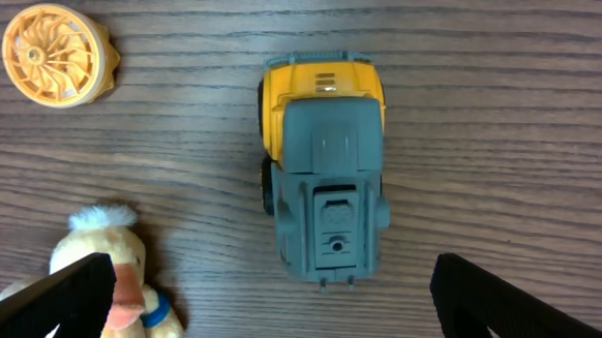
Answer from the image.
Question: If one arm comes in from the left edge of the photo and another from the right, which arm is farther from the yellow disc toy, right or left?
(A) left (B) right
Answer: (B) right

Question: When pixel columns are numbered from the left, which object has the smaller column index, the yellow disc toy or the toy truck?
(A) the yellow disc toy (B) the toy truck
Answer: (A) the yellow disc toy

